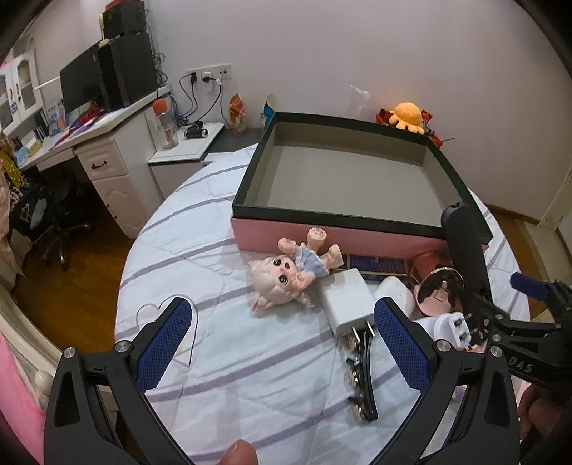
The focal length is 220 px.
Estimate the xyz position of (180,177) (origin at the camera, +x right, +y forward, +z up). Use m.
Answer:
(-0.486, 0.968, 0.281)

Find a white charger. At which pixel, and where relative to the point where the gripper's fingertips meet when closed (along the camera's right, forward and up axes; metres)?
(349, 300), offset (0.055, 0.036, -0.018)

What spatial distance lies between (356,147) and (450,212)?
23.3 cm

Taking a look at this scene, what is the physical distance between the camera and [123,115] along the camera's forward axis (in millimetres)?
643

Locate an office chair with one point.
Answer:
(60, 229)

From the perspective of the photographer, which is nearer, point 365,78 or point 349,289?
point 349,289

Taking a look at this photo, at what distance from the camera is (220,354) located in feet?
0.51

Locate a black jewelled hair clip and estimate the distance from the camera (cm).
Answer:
(361, 375), 13.5 cm

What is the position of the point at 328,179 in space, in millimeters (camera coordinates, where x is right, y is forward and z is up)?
(66, 296, 79)

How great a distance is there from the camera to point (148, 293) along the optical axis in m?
0.18

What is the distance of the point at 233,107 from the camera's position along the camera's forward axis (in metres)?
0.94

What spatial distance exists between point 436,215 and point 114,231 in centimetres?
166.7

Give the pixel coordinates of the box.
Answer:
(340, 212)

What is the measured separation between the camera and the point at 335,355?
156 mm

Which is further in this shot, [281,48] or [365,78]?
[365,78]

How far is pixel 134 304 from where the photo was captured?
176 mm

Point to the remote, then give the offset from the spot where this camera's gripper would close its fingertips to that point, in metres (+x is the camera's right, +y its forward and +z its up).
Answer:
(464,250), offset (0.167, 0.018, 0.021)

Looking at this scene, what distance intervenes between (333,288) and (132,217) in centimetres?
118.9

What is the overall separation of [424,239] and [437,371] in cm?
15.8

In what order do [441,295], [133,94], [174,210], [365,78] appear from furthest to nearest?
[365,78] → [133,94] → [174,210] → [441,295]

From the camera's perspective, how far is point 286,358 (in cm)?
15.5

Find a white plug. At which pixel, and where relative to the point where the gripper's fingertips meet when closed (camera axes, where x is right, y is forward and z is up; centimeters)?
(452,327), offset (12.7, -1.5, -3.3)

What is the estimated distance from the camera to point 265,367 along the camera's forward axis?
0.15 metres
